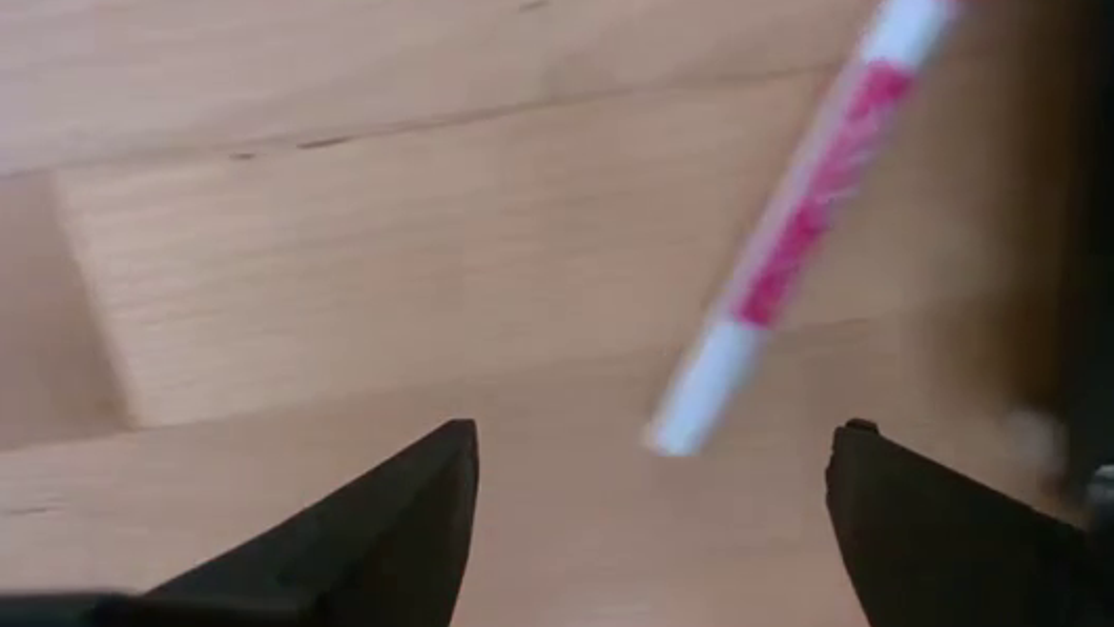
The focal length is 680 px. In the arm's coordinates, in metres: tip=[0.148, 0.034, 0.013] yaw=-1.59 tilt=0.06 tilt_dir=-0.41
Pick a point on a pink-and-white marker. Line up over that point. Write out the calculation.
Pink-and-white marker: at (810, 217)
Spot straight below the gripper: (653, 405)
Gap right in the picture: about 0.025 m
Gap up in the picture: about 0.033 m
Picture right, in the arm's axes = (cos(yaw), sin(yaw)) = (cos(-1.59), sin(-1.59)) = (-0.019, -1.000)
Picture up, in the arm's axes = (-sin(yaw), cos(yaw)) = (1.000, -0.019)
Move = gap right * picture right + gap up * picture up = 0.025 * (-0.019, -1.000) + 0.033 * (1.000, -0.019) = (0.033, -0.026) m
Goal = tip + move = (0.148, 0.034) + (0.033, -0.026) = (0.181, 0.008) m
Distance to move = sqrt(0.033^2 + (-0.026)^2) = 0.042 m
Lined up before the move (within 0.02 m)? 0.042 >= 0.02, so no
